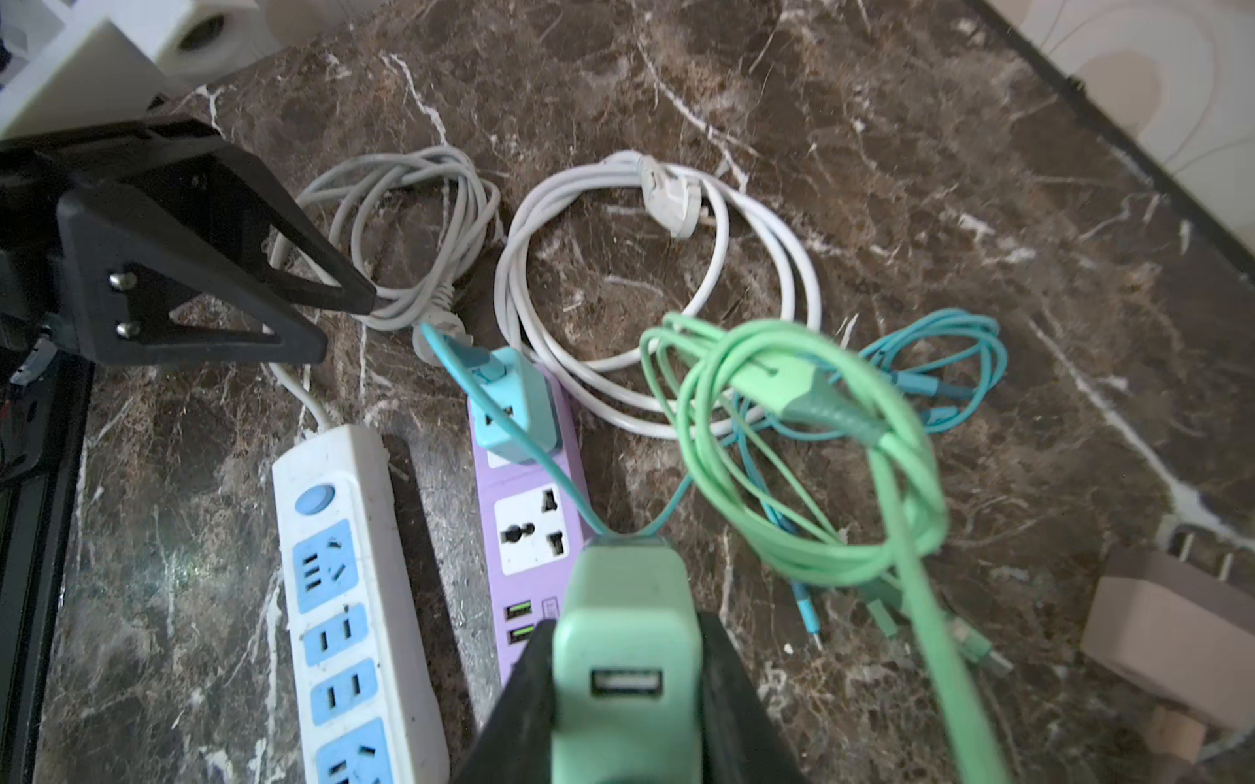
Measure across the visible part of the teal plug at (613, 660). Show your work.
Physical size ≈ 2.5 cm
Opposite edges: (552, 660), (701, 660)
Size in the image = 701 - 552 = 149 px
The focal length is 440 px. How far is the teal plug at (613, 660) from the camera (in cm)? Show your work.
Distance from the camera = focal length · physical size / size in the image = 440 · 2.5 / 149 = 7.4 cm
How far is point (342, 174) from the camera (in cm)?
34.2
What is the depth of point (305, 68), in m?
0.424
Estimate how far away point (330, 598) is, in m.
0.220
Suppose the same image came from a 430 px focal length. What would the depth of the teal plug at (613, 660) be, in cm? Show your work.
Distance from the camera = focal length · physical size / size in the image = 430 · 2.5 / 149 = 7.2 cm
